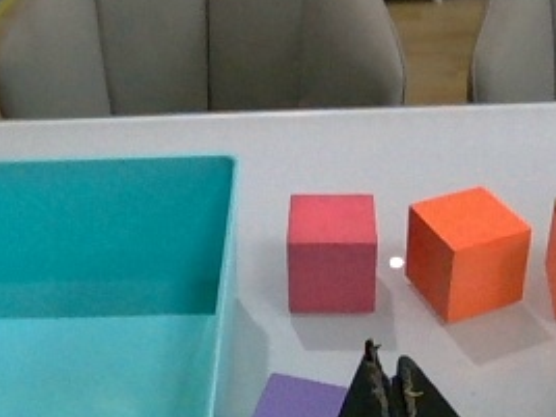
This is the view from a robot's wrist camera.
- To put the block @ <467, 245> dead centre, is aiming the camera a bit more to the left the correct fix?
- no
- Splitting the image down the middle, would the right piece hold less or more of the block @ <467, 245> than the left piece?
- more
